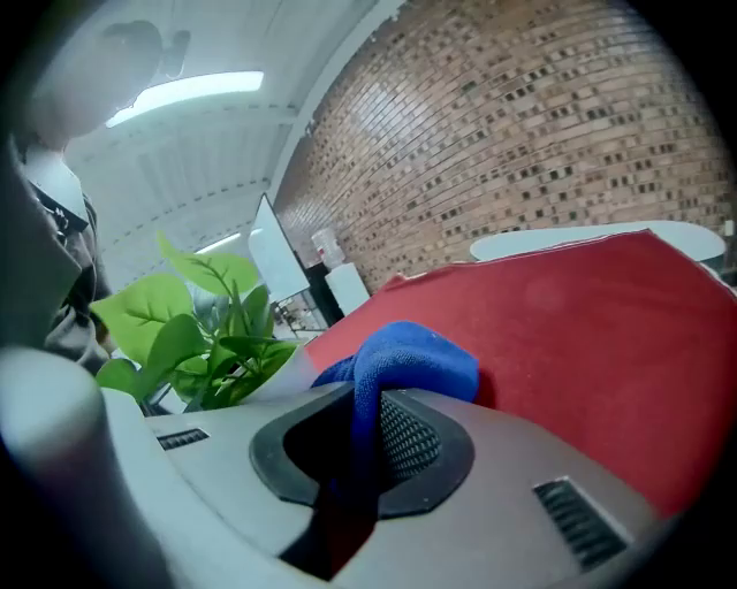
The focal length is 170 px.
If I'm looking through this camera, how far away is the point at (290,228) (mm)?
3138
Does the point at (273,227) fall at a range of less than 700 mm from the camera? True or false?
False.
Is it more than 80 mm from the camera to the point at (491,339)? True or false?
True.
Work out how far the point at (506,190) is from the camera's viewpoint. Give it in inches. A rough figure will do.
34
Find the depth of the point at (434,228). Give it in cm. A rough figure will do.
136
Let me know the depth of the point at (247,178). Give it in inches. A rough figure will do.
104
